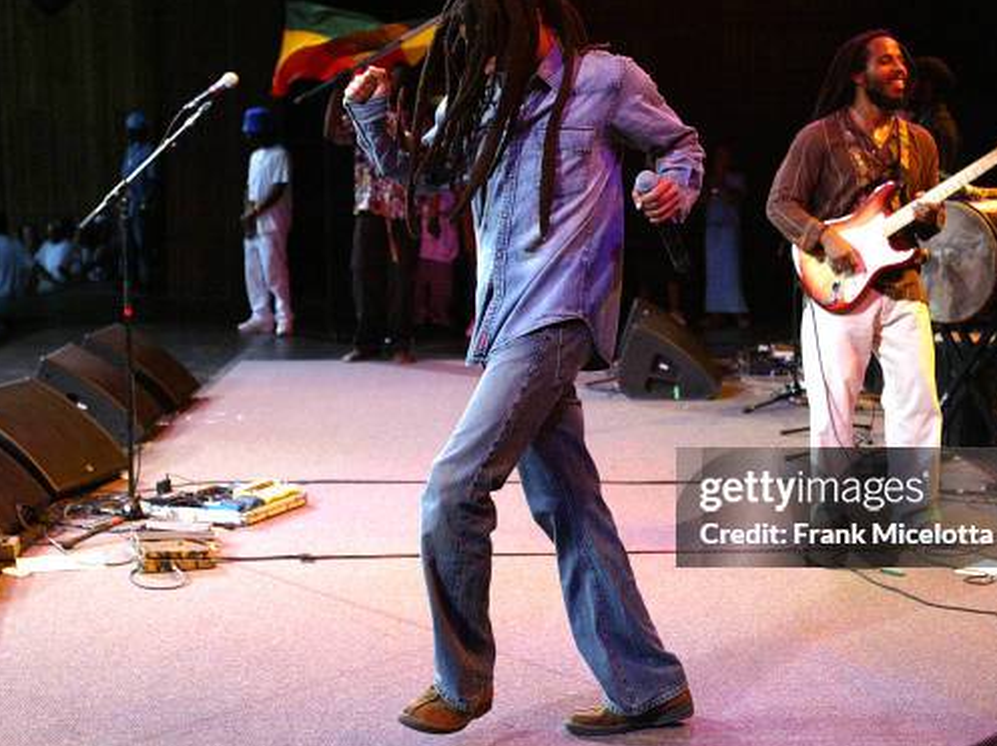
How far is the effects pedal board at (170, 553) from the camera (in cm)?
563.7
